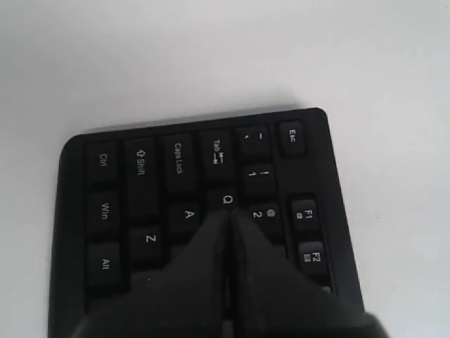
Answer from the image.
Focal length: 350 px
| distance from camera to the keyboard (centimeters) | 17 |
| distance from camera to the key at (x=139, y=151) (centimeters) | 17 |
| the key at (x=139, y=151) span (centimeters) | 4 |
